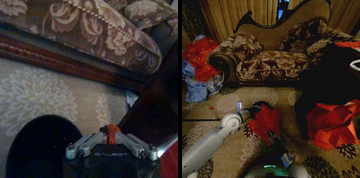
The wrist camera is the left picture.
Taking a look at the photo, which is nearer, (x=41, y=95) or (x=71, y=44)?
(x=71, y=44)

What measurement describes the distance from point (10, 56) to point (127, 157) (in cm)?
79.5

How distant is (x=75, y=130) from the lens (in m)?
0.44

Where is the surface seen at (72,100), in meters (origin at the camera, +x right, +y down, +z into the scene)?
(-0.113, 0.062, 0.867)

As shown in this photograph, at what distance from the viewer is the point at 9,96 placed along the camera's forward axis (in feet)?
2.21

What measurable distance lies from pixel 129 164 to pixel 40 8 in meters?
0.61

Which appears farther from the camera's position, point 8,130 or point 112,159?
point 8,130

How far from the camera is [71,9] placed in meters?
0.60

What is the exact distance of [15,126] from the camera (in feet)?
2.00

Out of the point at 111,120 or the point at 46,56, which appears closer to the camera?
the point at 46,56

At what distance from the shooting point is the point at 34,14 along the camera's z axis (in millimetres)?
565

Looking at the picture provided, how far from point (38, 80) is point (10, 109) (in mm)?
231

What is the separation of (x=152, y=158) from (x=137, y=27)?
1.15m

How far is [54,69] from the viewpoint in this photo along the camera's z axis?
0.94 m

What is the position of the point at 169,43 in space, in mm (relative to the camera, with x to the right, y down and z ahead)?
(729, -308, 1026)

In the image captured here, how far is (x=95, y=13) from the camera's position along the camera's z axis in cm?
65.8

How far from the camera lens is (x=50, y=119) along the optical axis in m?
0.43

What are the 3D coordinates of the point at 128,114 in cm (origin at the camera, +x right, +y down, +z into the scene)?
(25.2, 12.0, 74.0)

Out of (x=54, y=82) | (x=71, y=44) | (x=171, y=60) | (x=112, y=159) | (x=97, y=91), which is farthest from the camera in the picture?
(x=97, y=91)

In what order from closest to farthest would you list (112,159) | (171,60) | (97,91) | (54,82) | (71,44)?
1. (112,159)
2. (171,60)
3. (71,44)
4. (54,82)
5. (97,91)

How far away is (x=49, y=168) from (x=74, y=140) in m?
0.14

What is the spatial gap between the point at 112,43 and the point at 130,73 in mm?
441

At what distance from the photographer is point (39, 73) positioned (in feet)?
2.83
